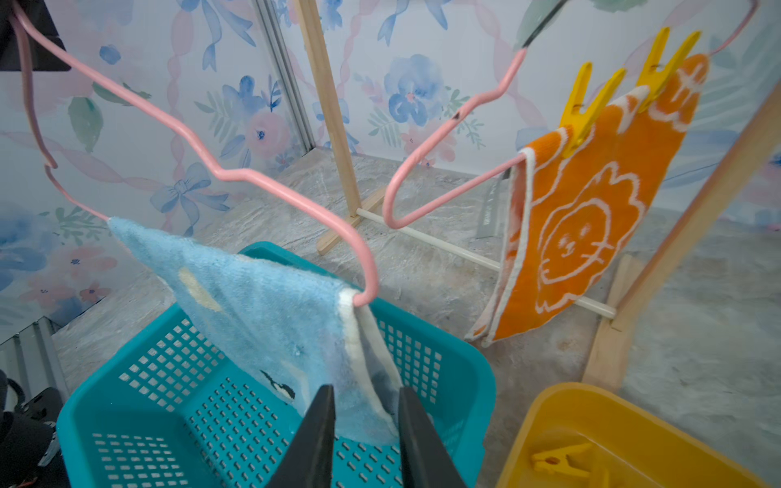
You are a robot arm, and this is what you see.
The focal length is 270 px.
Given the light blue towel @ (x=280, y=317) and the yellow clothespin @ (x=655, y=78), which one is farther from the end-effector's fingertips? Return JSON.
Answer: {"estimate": "yellow clothespin"}
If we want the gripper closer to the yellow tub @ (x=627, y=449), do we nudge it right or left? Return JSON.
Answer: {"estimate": "right"}
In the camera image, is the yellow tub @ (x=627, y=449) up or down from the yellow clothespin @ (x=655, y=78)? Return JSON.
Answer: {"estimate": "down"}
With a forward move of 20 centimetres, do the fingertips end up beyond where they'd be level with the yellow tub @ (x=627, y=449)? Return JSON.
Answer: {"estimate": true}
